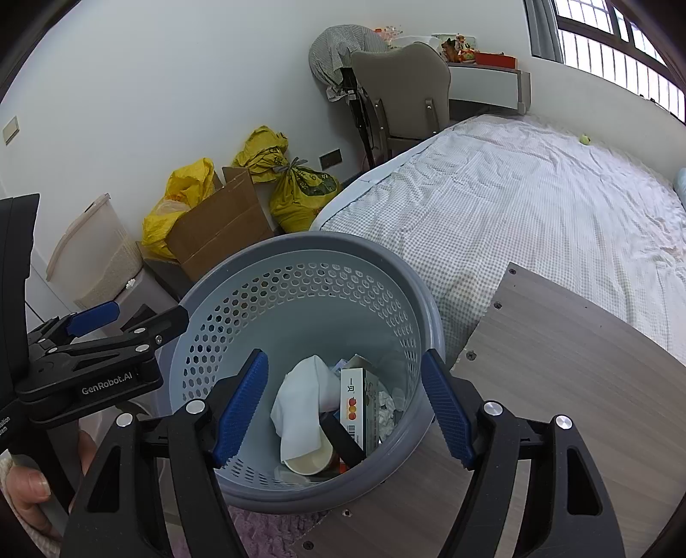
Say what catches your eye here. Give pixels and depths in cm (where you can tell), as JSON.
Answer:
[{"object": "wooden board", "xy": [579, 364]}, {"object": "bed", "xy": [514, 193], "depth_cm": 45.4}]

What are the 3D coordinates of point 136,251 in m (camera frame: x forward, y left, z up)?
(0.691, 0.716, 0.142)

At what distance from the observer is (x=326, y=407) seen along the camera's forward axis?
1.103ft

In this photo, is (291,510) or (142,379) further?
(291,510)

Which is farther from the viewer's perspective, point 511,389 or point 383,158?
point 383,158

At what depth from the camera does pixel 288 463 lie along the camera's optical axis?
27.5cm

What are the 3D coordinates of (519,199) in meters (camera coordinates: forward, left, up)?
(0.439, -0.367, 0.195)

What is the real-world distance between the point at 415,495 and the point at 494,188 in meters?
0.58

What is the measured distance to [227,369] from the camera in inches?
11.85

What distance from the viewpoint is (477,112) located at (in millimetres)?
971

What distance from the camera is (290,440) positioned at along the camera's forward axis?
0.30 metres

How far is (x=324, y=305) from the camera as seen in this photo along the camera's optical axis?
1.102 ft

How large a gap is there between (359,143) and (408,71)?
79.5 cm

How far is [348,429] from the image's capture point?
11.38 inches

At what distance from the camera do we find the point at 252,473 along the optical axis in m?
0.19

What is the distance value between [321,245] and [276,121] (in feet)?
3.92

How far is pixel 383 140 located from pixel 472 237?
3.411 ft

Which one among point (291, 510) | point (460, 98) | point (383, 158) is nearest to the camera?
point (291, 510)
